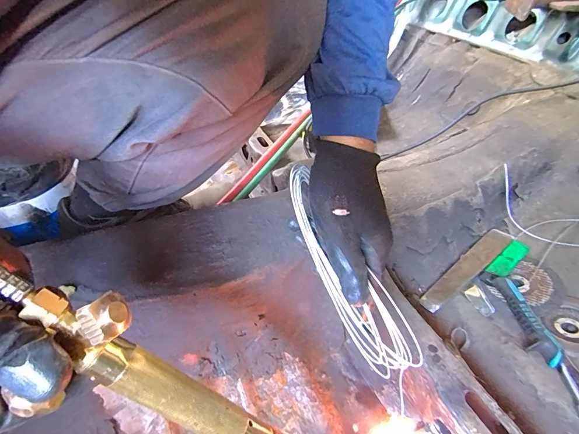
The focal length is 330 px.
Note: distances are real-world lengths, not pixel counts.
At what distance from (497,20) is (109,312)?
2.609ft

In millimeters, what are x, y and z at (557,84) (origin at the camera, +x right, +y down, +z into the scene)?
(443, -220, 540)

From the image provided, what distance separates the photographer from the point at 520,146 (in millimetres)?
522

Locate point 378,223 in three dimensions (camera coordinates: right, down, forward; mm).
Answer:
(78, 6, 288)

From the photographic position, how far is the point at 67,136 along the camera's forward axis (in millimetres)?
292

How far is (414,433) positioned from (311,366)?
0.13 meters

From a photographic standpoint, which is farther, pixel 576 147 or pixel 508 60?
pixel 508 60

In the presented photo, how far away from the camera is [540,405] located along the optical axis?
0.33 m

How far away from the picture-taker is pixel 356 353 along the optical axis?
402 mm

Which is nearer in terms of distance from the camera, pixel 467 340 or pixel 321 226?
pixel 321 226

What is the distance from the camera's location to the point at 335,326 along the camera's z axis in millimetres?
415

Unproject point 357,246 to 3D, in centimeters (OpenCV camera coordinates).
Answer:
(5.9, 2.5, 28.2)

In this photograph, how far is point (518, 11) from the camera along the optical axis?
0.51 m

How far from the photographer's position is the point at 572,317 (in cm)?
39.2

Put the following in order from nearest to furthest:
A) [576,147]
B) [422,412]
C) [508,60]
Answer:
[422,412] → [576,147] → [508,60]

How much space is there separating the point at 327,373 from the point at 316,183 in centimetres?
25.1

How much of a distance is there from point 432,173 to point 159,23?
0.42 meters

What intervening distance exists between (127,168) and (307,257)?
8.60 inches

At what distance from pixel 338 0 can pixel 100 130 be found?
23.0 cm

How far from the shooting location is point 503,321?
0.41 meters

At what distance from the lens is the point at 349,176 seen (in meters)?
0.28

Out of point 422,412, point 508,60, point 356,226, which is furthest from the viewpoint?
point 508,60
